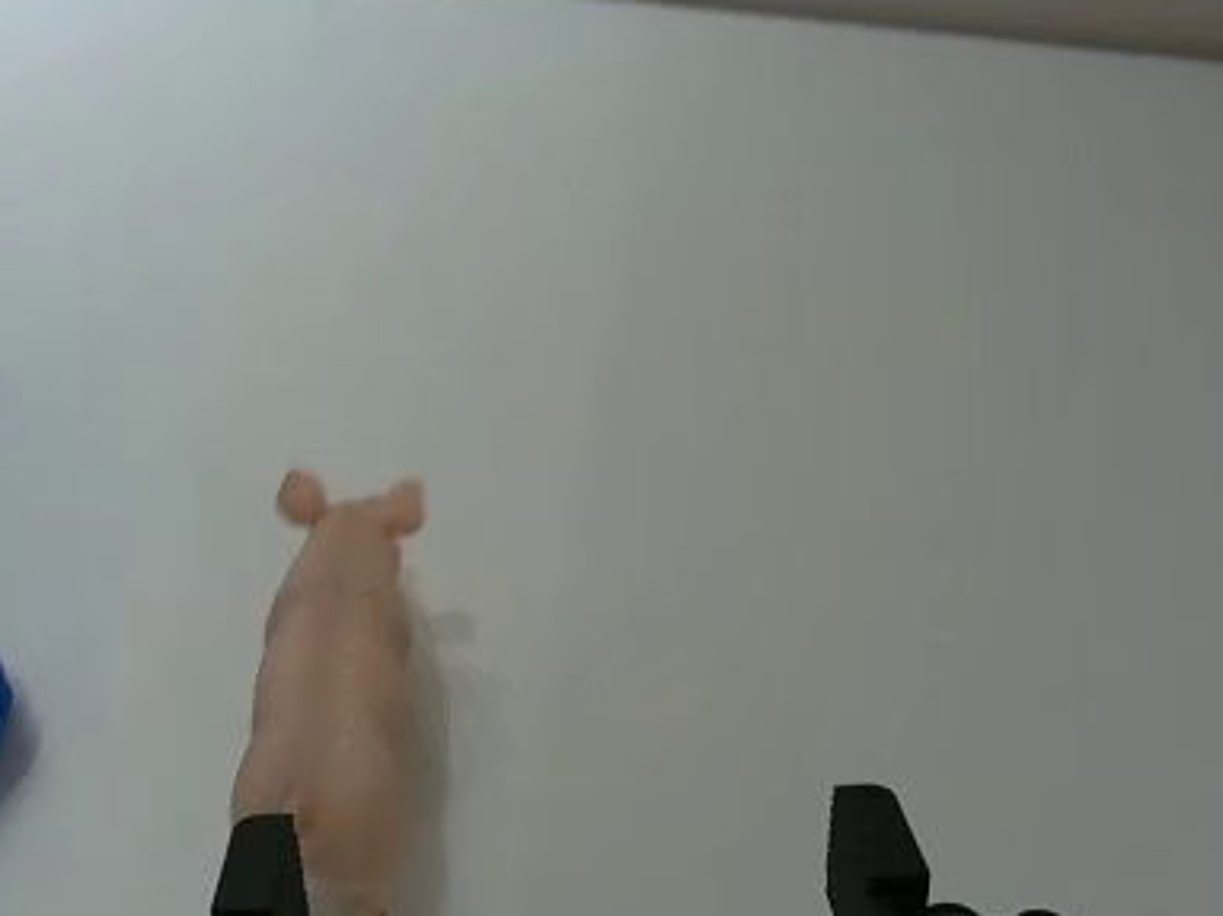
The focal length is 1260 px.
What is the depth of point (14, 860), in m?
0.257
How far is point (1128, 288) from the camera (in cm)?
40.4
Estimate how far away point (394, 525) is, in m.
0.273
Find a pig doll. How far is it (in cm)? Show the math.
Pixel: (343, 710)
Endpoints: (253, 701), (406, 711)
Apparent span = √((406 - 253)² + (711 - 701)²) = 153 px
Physical span ≈ 2.9 cm
Depth = focal length · physical span / apparent span = 1260 · 2.9 / 153 = 23.9 cm
